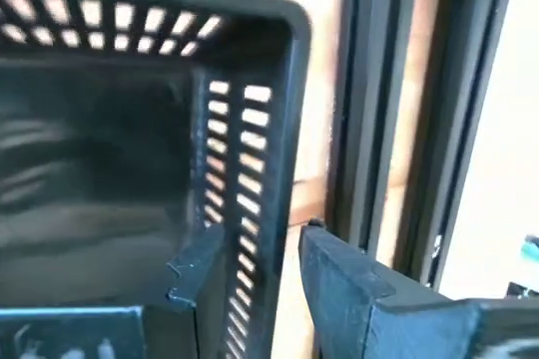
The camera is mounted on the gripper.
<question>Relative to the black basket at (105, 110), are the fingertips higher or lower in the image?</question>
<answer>lower</answer>
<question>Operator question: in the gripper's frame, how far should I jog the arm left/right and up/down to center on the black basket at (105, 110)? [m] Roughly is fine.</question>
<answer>left 0.06 m; up 0.04 m</answer>
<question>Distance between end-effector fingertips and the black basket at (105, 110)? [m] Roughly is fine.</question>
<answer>0.08 m</answer>
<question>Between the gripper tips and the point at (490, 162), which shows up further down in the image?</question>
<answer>the gripper tips</answer>
